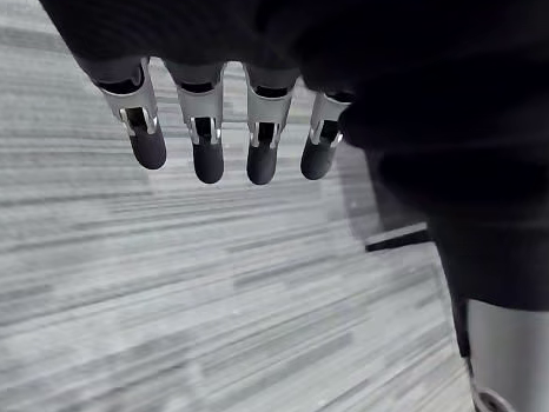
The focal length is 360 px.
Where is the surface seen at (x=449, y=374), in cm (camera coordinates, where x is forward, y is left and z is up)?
(102.6, -52.2, -50.5)

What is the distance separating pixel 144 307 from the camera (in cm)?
57.1

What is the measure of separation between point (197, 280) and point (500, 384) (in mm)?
560

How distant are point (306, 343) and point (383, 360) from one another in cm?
26.0

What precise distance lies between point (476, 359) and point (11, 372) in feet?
1.805

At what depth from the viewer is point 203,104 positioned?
0.449 feet

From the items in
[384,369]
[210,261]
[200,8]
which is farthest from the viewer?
[384,369]

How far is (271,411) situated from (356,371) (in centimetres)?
25.1

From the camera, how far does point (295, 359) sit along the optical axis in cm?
71.5

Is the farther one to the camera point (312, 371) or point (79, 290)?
point (312, 371)

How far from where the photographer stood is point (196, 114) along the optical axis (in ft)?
0.472

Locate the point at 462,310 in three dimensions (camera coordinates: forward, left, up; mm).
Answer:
(129, -70, -39)

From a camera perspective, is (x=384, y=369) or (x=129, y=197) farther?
(x=384, y=369)

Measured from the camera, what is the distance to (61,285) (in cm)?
51.5

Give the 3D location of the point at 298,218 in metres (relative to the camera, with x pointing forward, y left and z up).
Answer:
(0.830, -0.056, -0.030)

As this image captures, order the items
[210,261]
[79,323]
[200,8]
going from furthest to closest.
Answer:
[210,261]
[79,323]
[200,8]

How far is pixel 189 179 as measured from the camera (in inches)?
26.97

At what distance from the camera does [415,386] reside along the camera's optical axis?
92.1 centimetres

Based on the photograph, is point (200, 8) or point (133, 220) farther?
point (133, 220)

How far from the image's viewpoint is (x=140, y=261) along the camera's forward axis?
58.9 centimetres

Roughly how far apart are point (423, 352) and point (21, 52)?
1.120m

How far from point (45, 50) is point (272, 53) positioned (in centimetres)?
67.0

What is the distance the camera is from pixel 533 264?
9.8 centimetres
